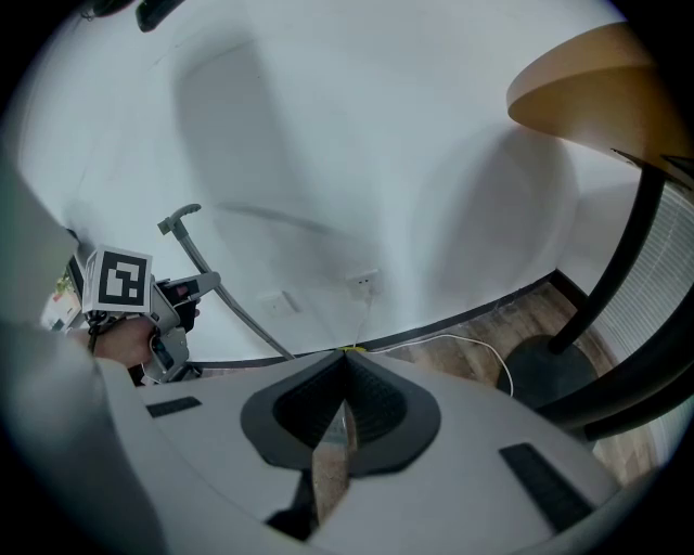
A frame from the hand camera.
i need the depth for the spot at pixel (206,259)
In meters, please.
0.336m

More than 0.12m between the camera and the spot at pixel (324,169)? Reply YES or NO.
YES

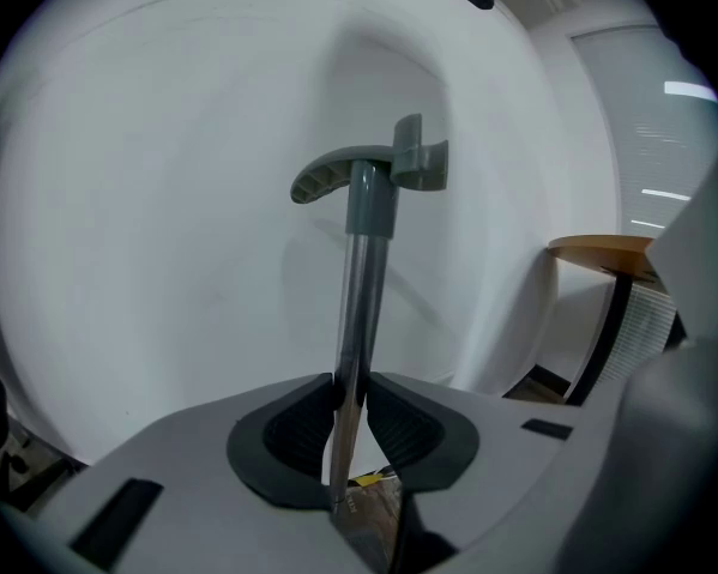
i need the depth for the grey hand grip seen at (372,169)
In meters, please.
0.071m

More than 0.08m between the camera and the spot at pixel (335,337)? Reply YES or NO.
YES

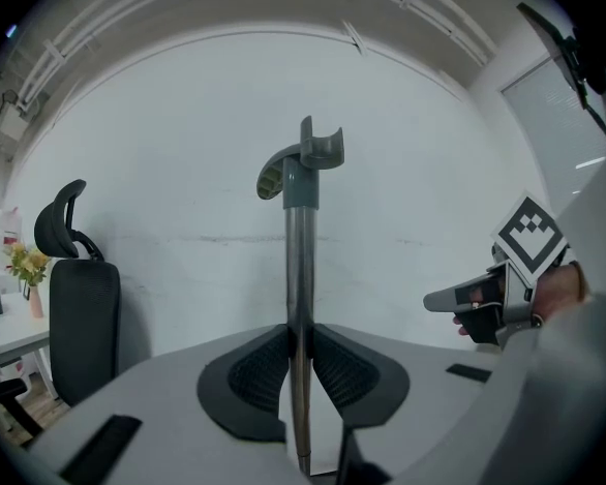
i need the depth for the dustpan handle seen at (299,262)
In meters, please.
0.087m

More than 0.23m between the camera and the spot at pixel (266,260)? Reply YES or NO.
YES

